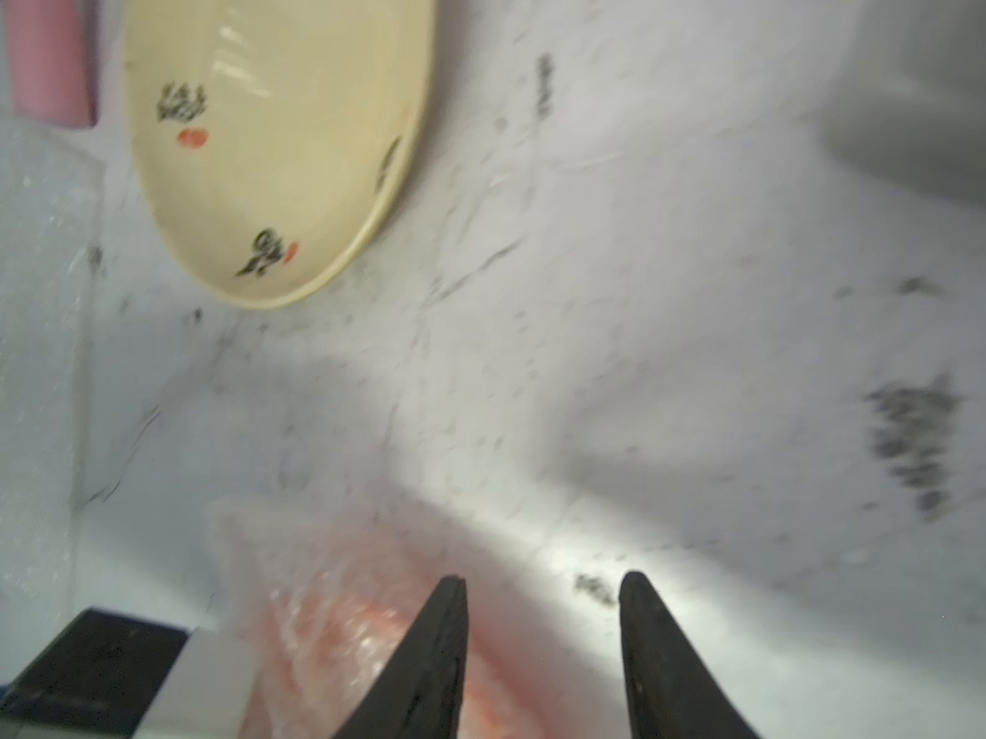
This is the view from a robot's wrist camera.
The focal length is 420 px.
1. Does the TCP fall short of the cream dinner plate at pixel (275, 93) after 5 cm along its heading? True or false?
True.
2. lateral offset of the cream dinner plate from the gripper fingers? I need it in centimetres.
Left 9.9 cm.
